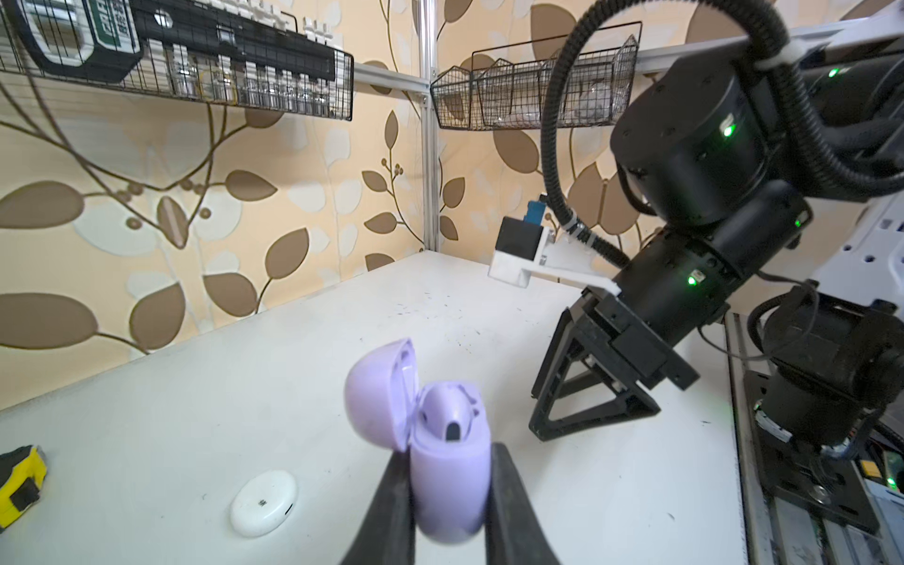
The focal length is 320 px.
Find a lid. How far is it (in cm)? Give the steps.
Location: (381, 383)
Endpoints: (345, 385), (415, 396)
Apparent size = √((415 − 345)² + (396 − 385)²) = 71 px
Physical size ≈ 1.9 cm
Depth = focal length × physical size ÷ apparent size = 320 × 1.9 ÷ 71 = 8.6 cm
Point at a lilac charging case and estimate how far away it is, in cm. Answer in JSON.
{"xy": [431, 420], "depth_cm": 8.1}
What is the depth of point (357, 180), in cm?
73.4
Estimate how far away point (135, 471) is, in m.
0.30
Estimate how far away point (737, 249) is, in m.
0.19
